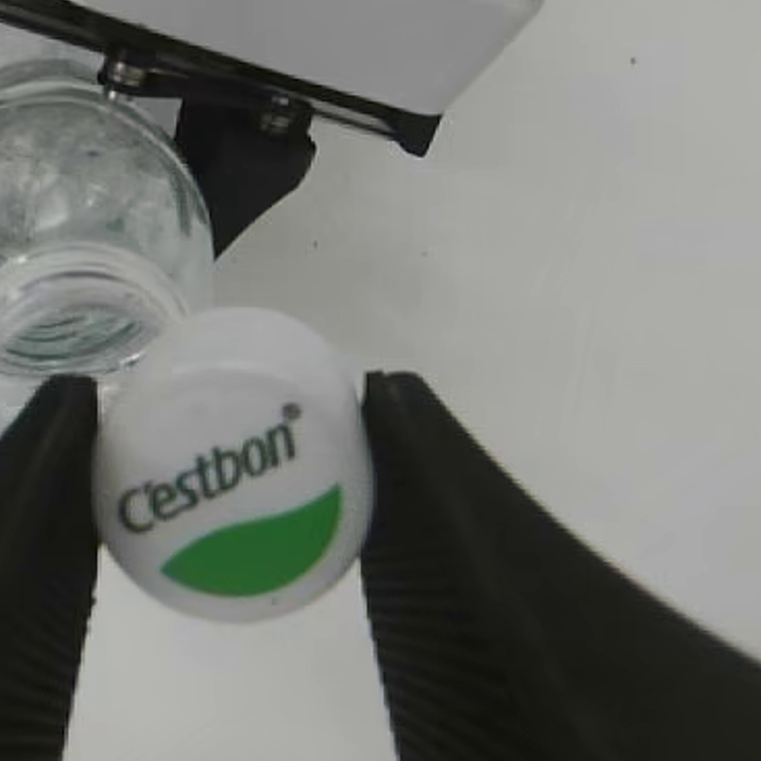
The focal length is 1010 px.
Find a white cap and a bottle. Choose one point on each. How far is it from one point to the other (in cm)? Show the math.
White cap: pixel (231, 451), depth: about 9.7 cm
Bottle: pixel (57, 200), depth: about 16.5 cm
Offset in the image plane: about 3.9 cm
Depth offset = 16.5 - 9.7 = 6.8 cm
Total distance = sqrt(offset in the image plane^2 + depth offset^2) = sqrt(3.9^2 + 6.8^2) = 7.8 cm
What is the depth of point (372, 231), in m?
0.309
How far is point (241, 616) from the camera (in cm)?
10.2
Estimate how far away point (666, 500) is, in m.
0.344
